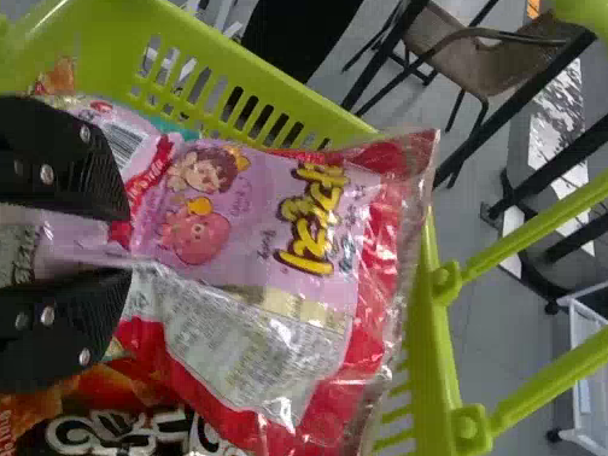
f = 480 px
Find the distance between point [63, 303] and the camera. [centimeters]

13.4

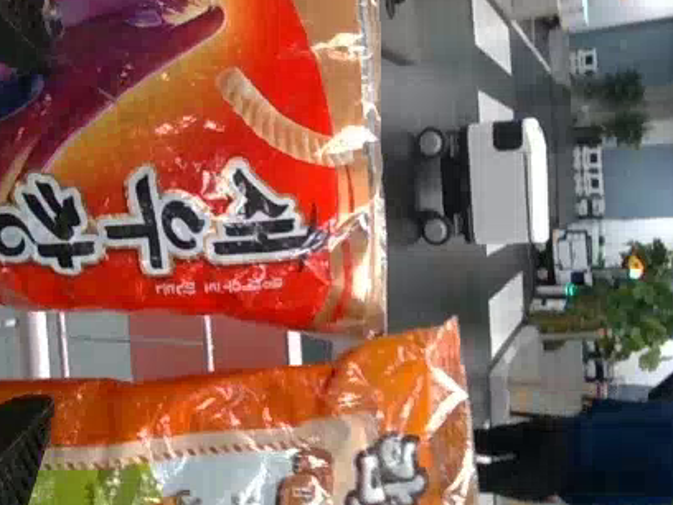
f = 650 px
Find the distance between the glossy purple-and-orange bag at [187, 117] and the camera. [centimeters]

17.9

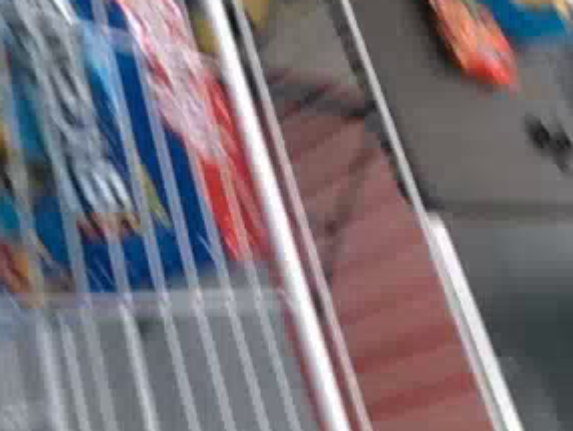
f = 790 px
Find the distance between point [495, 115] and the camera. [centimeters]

131.5

